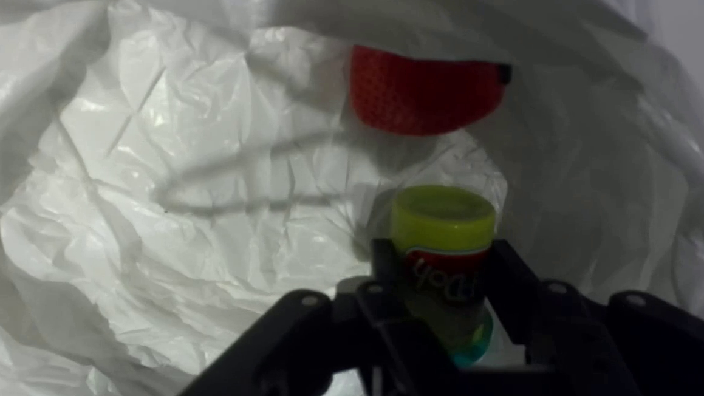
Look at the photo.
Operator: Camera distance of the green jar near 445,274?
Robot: Maybe 14.7 cm.
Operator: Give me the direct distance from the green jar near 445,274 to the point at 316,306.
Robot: Roughly 5.2 cm in a straight line.
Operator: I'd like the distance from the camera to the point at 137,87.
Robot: Close to 15.6 cm.
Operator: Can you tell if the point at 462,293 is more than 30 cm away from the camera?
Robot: No
